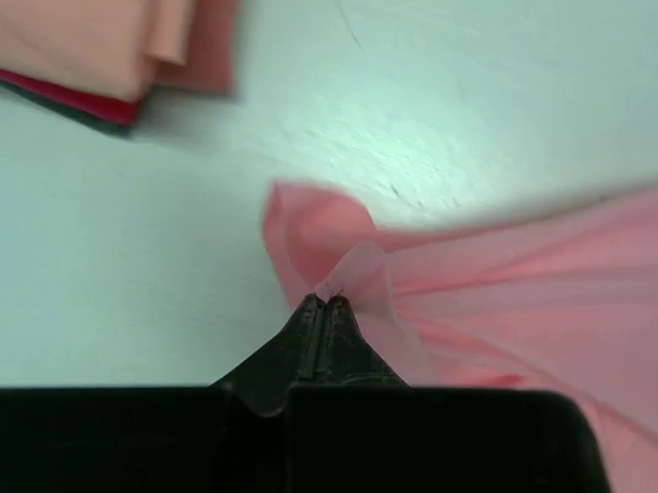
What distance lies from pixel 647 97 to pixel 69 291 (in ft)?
1.184

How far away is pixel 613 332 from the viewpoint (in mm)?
278

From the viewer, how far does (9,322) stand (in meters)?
0.298

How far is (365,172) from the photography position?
0.282 metres

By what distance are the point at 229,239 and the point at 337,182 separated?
72mm

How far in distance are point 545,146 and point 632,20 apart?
0.086m

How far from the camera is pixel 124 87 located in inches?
7.58

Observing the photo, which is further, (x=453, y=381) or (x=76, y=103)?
(x=453, y=381)

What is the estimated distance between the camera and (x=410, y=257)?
0.897 ft

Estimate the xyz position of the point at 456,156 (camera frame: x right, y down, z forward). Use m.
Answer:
(0.075, -0.052, 0.279)

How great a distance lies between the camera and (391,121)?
0.279m

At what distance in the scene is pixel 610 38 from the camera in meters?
0.271

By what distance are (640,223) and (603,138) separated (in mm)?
54

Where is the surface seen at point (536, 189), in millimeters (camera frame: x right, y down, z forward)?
(122, -33, 279)

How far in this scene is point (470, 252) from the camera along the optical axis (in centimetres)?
27.1

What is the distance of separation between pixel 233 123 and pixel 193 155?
0.030 m

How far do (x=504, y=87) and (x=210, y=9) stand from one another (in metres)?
0.165

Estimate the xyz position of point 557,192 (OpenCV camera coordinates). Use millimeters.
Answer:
(135, -32, 279)

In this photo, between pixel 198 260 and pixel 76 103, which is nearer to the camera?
pixel 76 103

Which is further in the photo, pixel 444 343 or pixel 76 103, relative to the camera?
pixel 444 343

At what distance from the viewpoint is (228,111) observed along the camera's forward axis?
0.282 metres
